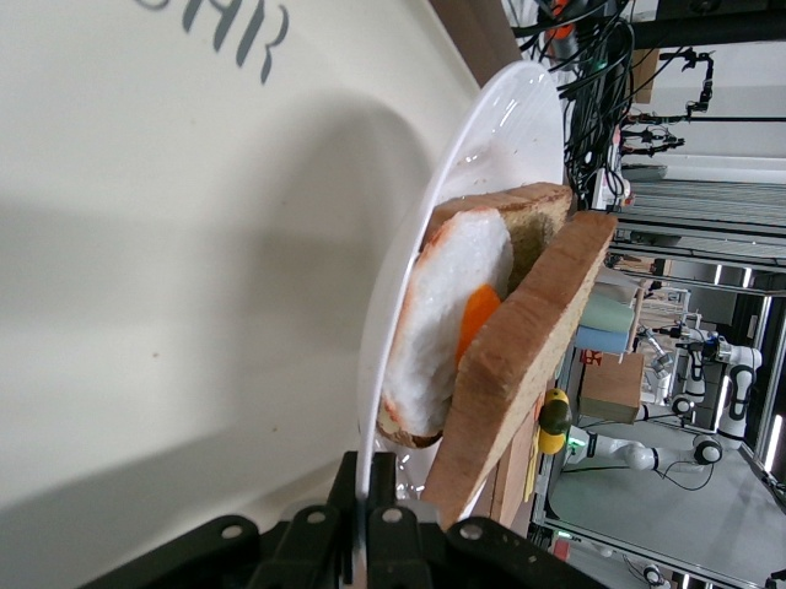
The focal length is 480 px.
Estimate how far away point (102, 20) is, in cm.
11.7
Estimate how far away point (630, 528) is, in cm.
222.0
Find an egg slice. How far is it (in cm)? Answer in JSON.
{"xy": [462, 266], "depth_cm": 16.5}
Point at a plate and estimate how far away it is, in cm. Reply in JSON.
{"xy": [506, 146], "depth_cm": 20.3}
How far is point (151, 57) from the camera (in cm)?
13.0
